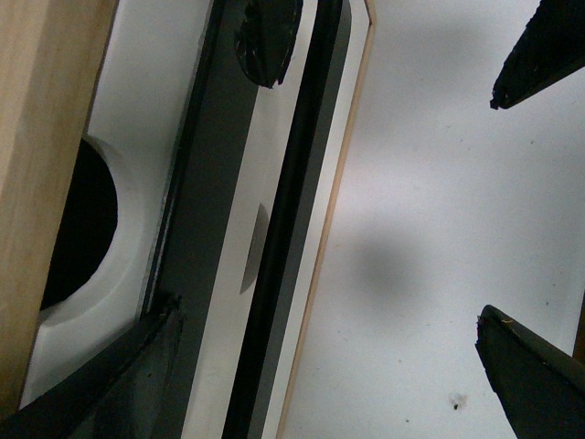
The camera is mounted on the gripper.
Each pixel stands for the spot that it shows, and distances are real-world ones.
How far from the spot at pixel column 153, row 372 is the spot at pixel column 175, row 426? approximately 3.9 cm
If you stretched a string from the spot at pixel column 229, row 63 straight to the spot at pixel column 132, row 272, how long would it be? approximately 6.4 cm
Which one is more distant from the lens: the spot at pixel column 153, row 372 or the spot at pixel column 175, row 426? the spot at pixel column 175, row 426
How far back from the lens is the spot at pixel column 304, row 176? approximately 10.0 cm
Figure out the depth difference between the spot at pixel column 569, row 195 and the closer spot at pixel column 132, row 272 approximately 11.7 cm
